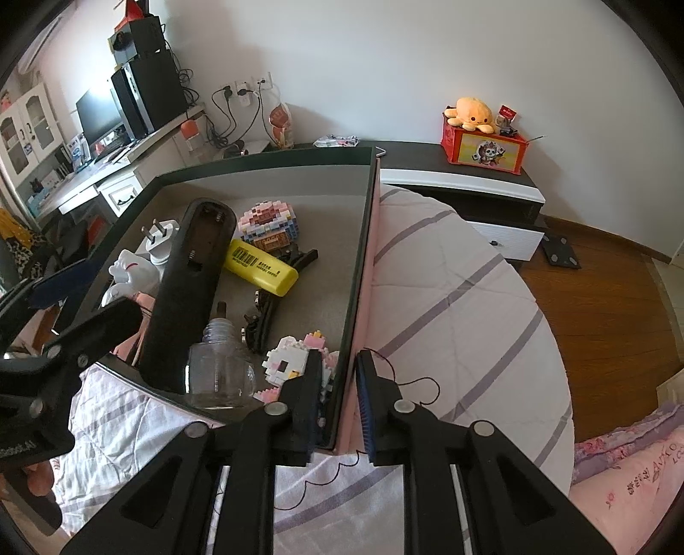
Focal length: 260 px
Input: For the bed @ (449, 299) and the spot at (336, 258), which is farther from the camera?
Output: The spot at (336, 258)
Input: For the spot at (201, 177) and the spot at (270, 483), which is farther from the camera?
Output: The spot at (201, 177)
Input: For the spot at (213, 276) and the spot at (219, 84), which is farther from the camera?
Output: The spot at (219, 84)
Input: For the spot at (511, 250) and the spot at (185, 129), which is farther from the camera?
Output: The spot at (511, 250)
Input: how far apart the bed @ (449, 299) and the spot at (201, 177)
Output: About 11.3in
